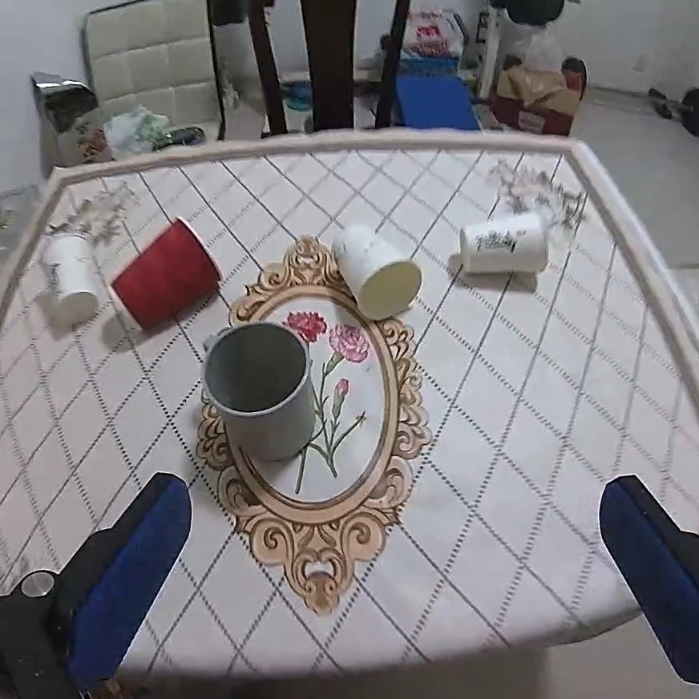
1. If the small white mug located at <504, 246> swapped spots with whatever lies at the centre of the frame, would the small white mug located at <504, 246> head left or right?
left
2. Turning the photo upside down by spinning it 180 degrees, on which side would the red cup located at <167, 282> appear, right or left?
right
3. Panning a tight window horizontally from the grey mug located at <260, 390> toward the small white mug located at <504, 246>: is that a pan to the right or left?
right
4. In the image, which direction should the cream cup located at <378, 270> be nudged to increase its distance from the grey mug located at <260, 390>, right or left?
right
5. Trading the positions of the red cup located at <167, 282> and the cream cup located at <378, 270>, which of them, the red cup located at <167, 282> or the cream cup located at <378, 270>, moves to the left?
the cream cup
6. Sweeping a ruler's edge bottom-to-top across the picture, which object does it meet first, the dark wooden chair located at <330, 42> or the small white mug located at <504, 246>?
the small white mug
